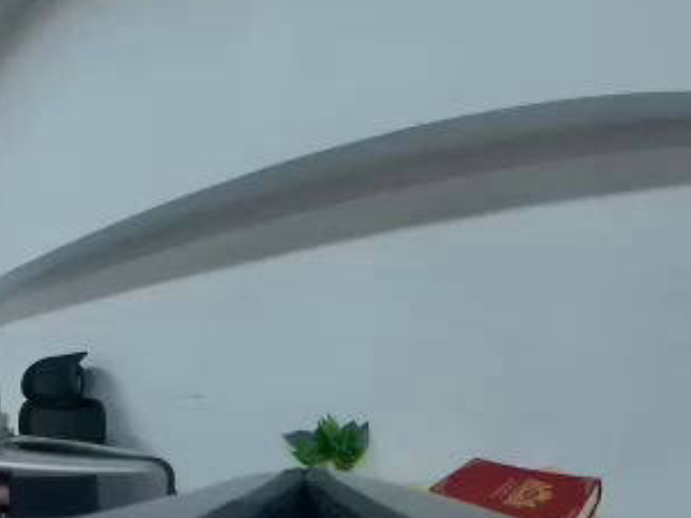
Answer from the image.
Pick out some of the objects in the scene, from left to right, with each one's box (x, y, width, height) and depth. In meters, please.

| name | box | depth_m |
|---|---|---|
| black office chair | [9, 352, 97, 166] | 0.979 |
| green potted plant | [283, 414, 86, 58] | 0.776 |

